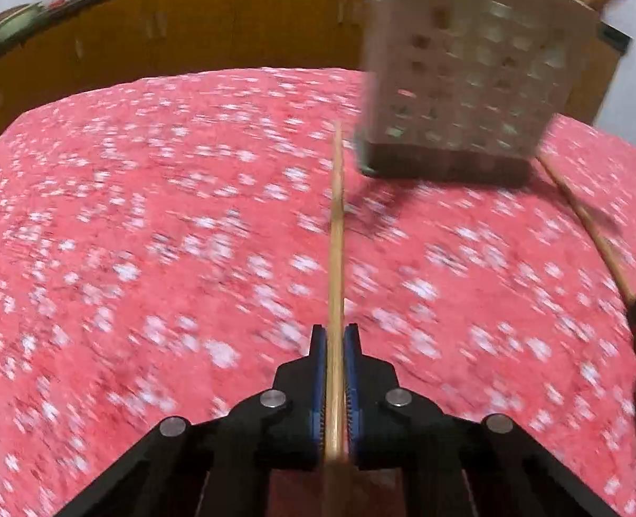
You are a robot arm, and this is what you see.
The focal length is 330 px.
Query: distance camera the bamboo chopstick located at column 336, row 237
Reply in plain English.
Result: Its depth is about 15.8 cm.
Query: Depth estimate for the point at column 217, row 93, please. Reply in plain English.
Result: That's 26.4 cm.
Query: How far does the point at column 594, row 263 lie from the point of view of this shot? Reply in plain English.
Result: Looks like 16.1 cm.
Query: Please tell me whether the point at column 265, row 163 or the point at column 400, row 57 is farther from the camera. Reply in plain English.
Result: The point at column 265, row 163 is the more distant one.
